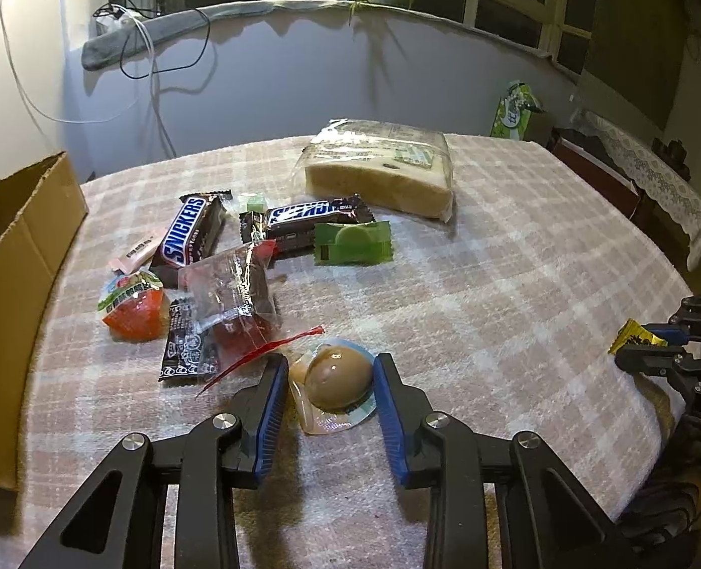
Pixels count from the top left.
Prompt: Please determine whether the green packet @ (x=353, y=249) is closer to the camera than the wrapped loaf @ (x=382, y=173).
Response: Yes

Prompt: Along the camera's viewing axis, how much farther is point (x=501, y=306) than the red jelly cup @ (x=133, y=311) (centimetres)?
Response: Roughly 4cm.

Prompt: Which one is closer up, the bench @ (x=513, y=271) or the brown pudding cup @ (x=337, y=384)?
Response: Closer: the brown pudding cup

